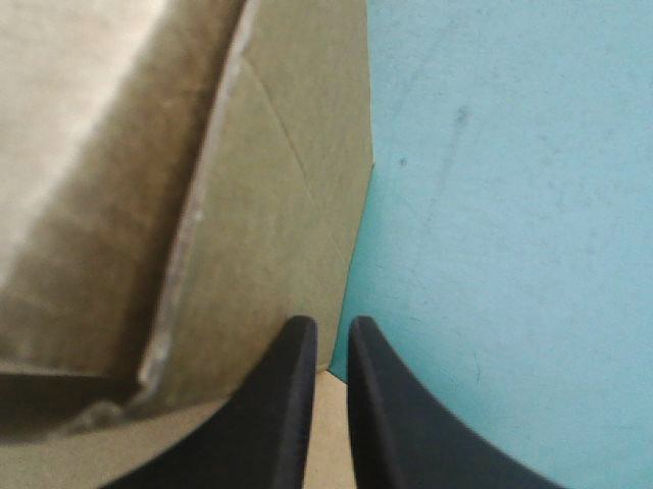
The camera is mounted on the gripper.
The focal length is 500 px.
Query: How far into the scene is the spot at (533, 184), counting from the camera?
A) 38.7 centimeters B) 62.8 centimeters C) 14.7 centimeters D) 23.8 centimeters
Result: D)
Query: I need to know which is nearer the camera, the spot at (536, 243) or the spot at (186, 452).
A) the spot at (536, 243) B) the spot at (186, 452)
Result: B)
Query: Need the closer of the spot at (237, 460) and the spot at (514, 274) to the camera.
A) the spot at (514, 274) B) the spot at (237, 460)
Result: B)
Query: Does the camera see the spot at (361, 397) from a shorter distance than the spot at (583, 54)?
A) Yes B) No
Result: A)
